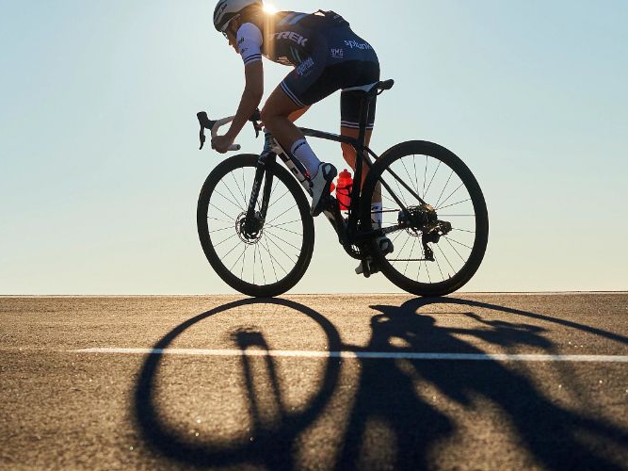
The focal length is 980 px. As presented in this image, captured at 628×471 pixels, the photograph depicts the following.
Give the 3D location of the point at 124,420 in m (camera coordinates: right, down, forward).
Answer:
(-0.62, 0.61, 3.29)

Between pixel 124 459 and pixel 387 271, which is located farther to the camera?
pixel 387 271

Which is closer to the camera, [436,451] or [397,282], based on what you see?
[436,451]

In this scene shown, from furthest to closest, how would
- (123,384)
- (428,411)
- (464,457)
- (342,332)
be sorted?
1. (342,332)
2. (123,384)
3. (428,411)
4. (464,457)

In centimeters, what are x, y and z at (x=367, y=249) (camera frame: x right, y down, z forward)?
(35, 9, 642)

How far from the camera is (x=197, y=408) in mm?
3392

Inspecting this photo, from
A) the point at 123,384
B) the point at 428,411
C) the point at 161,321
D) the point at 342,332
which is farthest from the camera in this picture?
the point at 161,321

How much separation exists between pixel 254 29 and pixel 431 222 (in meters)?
1.87

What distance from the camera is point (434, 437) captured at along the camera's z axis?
9.27 ft

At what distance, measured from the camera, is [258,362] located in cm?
407

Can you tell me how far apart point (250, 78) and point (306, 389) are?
3652mm

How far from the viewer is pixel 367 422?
3.04 m

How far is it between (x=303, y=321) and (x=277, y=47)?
230 cm

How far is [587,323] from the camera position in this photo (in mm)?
4740

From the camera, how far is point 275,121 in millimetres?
6810

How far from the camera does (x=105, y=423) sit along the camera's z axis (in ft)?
10.7

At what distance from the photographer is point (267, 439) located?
292cm

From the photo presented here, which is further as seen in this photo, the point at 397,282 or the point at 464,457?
the point at 397,282

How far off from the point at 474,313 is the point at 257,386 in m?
2.12

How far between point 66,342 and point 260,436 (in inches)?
92.1

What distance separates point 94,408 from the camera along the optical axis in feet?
11.4

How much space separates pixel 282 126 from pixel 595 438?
14.5ft

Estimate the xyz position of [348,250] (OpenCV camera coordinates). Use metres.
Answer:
(0.24, 0.10, 6.57)
